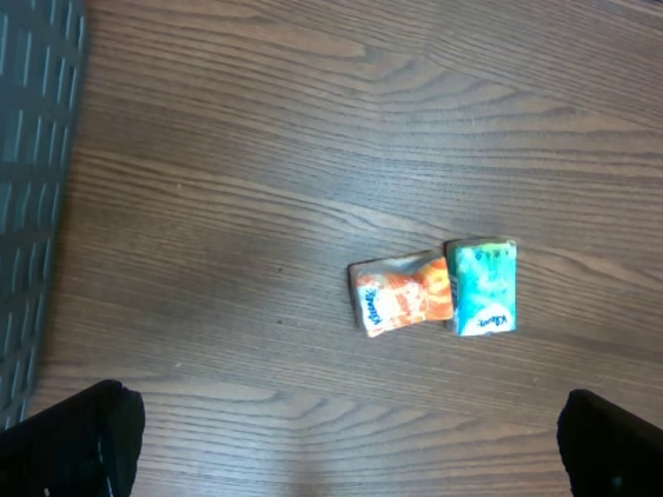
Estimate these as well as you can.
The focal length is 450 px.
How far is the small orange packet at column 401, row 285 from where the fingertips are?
0.250 m away.
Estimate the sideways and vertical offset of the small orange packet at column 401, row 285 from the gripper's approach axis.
It's 0.042 m to the right and 0.102 m down.
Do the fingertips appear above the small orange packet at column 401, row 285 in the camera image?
No.
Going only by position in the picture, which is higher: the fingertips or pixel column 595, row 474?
The fingertips are higher in the picture.
